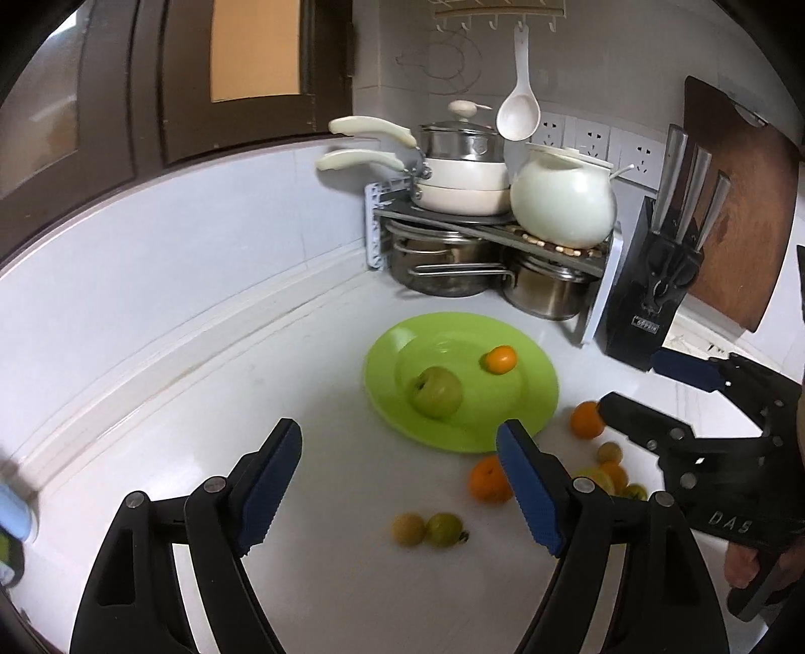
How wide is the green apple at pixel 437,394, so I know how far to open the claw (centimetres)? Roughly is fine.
~5 centimetres
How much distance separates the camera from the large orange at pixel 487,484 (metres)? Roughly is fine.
~0.22 metres
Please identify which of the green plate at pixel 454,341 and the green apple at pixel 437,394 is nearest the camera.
the green apple
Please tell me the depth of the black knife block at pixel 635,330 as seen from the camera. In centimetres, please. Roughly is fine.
~34 centimetres
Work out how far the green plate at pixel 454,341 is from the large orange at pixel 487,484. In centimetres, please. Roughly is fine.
~21 centimetres
